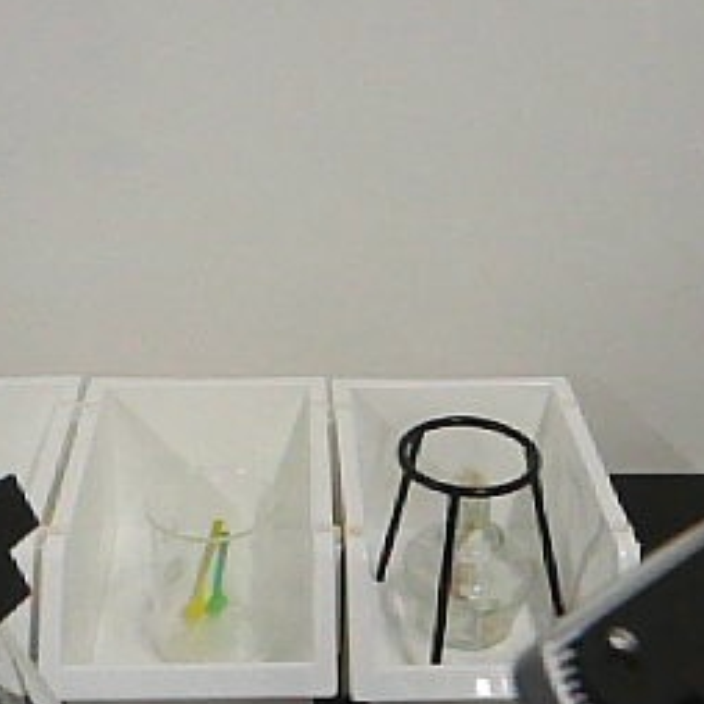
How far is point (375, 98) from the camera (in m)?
0.88
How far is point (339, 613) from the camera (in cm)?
71.5
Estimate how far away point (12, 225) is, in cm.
90.1
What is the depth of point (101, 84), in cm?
86.6
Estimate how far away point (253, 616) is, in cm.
83.5
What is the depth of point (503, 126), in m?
0.88
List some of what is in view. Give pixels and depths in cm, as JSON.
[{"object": "black metal tripod stand", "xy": [408, 447], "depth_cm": 88.7}, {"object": "glass beaker in middle bin", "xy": [184, 522], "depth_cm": 90.2}, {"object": "yellow green plastic spoons", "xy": [209, 597], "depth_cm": 82.2}]
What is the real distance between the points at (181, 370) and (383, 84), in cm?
24.2
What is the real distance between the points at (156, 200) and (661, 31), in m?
0.34
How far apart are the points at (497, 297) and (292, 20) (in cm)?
23.4
